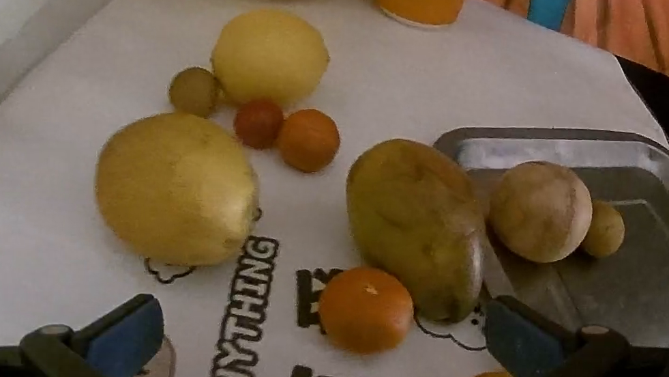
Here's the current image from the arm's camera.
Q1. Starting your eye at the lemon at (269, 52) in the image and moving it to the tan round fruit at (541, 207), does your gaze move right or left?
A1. right

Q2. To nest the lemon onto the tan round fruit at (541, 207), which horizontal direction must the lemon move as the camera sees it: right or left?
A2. right

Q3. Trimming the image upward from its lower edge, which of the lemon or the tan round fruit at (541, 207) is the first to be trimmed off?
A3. the tan round fruit

